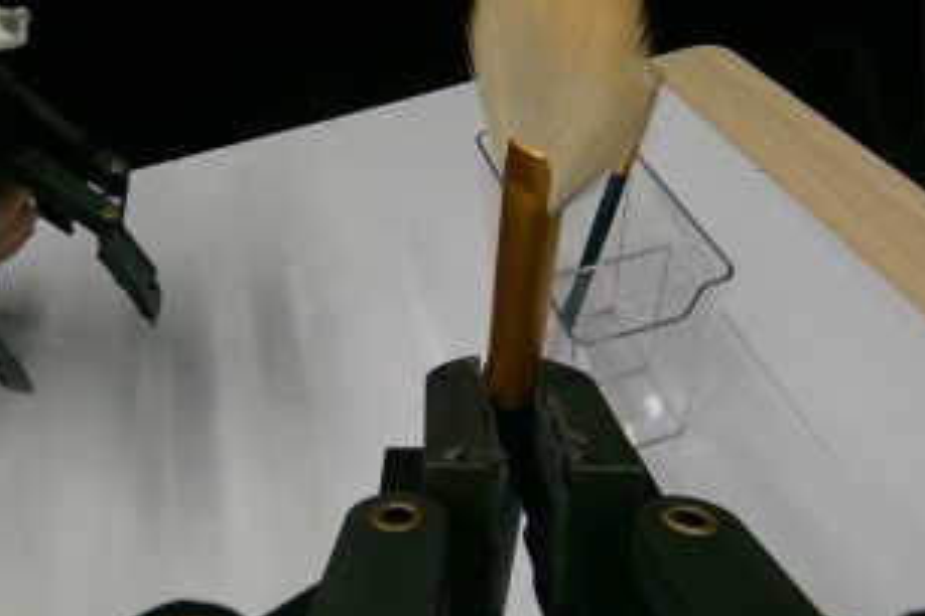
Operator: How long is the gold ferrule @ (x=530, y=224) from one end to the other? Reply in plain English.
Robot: Along its longest axis, the gold ferrule @ (x=530, y=224) measures 1.4 inches.
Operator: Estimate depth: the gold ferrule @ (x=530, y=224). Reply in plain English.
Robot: The distance from the camera to the gold ferrule @ (x=530, y=224) is 3.3 inches.
